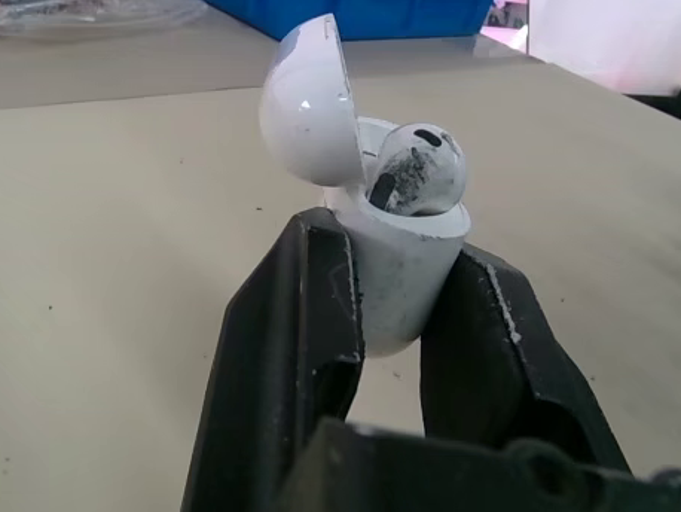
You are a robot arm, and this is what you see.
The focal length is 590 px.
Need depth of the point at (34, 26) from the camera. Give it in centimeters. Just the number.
34.0
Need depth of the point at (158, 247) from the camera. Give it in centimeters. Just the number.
22.1
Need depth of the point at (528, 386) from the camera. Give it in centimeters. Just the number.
6.5
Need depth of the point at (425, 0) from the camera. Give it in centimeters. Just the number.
58.5
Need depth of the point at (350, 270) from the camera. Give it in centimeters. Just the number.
7.1
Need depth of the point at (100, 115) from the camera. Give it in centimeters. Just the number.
30.3
